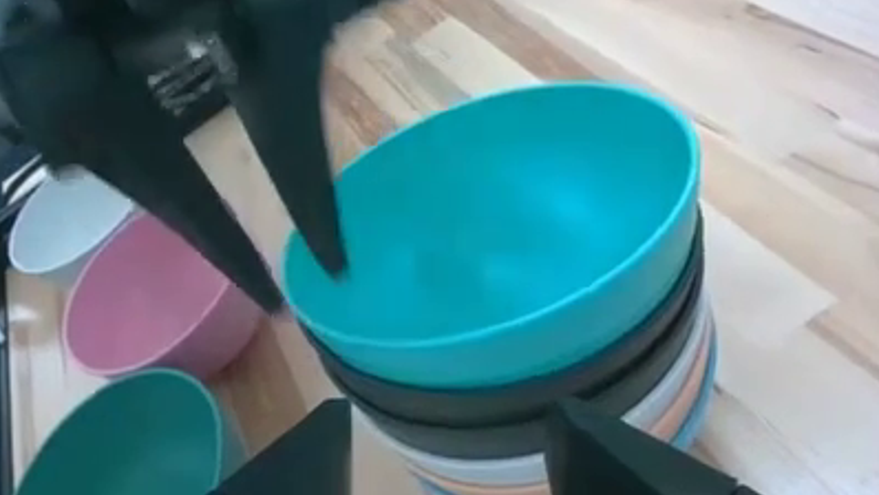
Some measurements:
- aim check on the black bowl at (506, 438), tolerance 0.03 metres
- no
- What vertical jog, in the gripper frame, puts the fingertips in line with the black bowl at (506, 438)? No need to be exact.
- down by 0.06 metres
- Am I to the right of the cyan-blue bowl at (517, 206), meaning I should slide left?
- no
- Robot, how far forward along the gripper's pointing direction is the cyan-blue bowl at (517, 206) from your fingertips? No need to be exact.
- about 0.22 metres
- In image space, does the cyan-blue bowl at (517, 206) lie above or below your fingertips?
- above
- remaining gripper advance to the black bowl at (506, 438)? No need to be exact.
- about 0.10 metres
